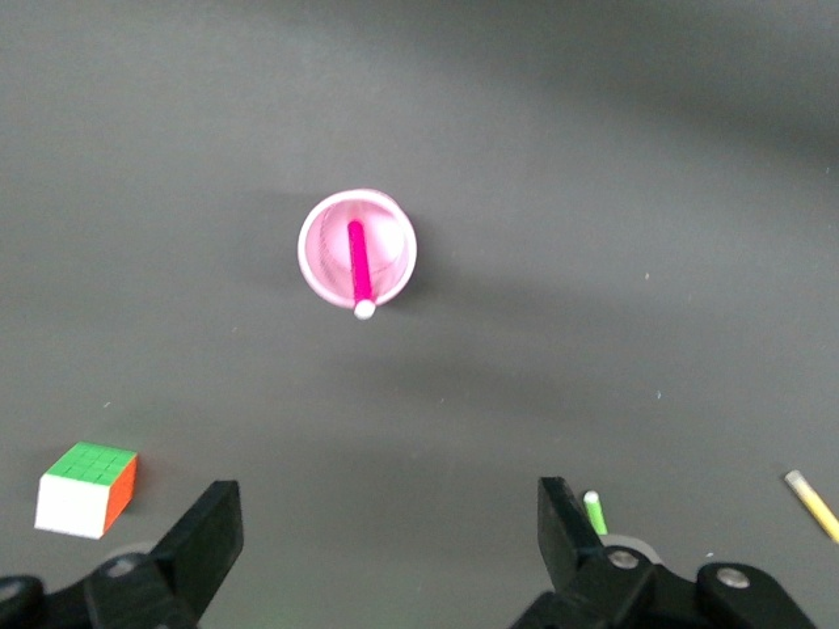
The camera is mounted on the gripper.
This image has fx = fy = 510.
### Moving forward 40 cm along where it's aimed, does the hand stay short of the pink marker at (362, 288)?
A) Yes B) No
B

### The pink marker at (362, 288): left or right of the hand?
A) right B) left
B

